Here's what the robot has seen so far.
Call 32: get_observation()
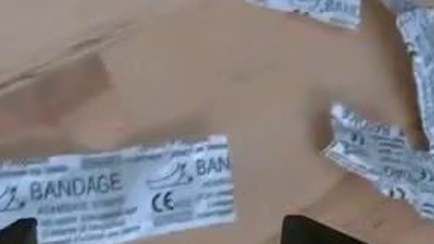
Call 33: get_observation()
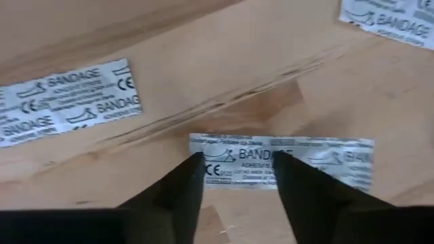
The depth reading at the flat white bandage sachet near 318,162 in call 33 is 11.3 centimetres.
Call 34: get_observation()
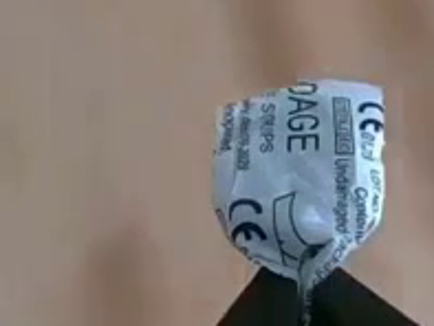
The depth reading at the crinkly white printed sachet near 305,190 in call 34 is 10.2 centimetres.
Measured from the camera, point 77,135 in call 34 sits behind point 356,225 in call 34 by 13.7 centimetres.
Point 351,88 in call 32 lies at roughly 20.1 centimetres from the camera.
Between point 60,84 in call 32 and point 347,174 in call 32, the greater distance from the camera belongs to point 347,174 in call 32.
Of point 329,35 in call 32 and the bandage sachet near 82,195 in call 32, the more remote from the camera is point 329,35 in call 32.
